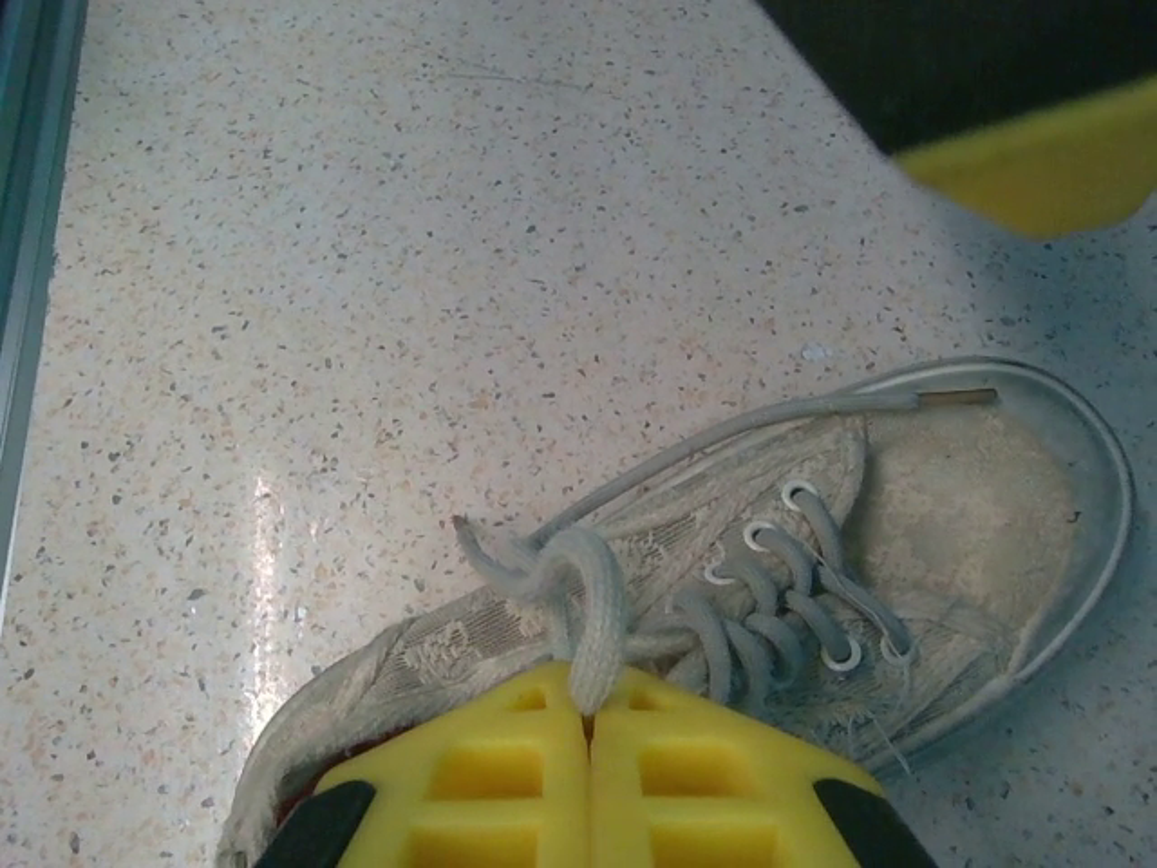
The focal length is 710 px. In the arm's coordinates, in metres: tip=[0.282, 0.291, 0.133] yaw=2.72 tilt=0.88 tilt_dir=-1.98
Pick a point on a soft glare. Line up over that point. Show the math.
Soft glare: pixel (268, 523)
Going straight down, the gripper lands at: (597, 731)
Gap right in the picture ≈ -0.108 m
Gap up in the picture ≈ 0.065 m
Picture right, in the arm's axes = (cos(yaw), sin(yaw)) = (cos(2.72), sin(2.72)) = (-0.912, 0.409)
Picture up, in the arm's axes = (-sin(yaw), cos(yaw)) = (-0.409, -0.912)
Move = gap right * picture right + gap up * picture up = -0.108 * (-0.912, 0.409) + 0.065 * (-0.409, -0.912) = (0.072, -0.103) m
New position = tip + move = (0.282, 0.291) + (0.072, -0.103) = (0.354, 0.188) m
Length of the move = sqrt(0.072^2 + (-0.103)^2) = 0.126 m
Already lined up (within 0.02 m)? 0.126 >= 0.02, so no
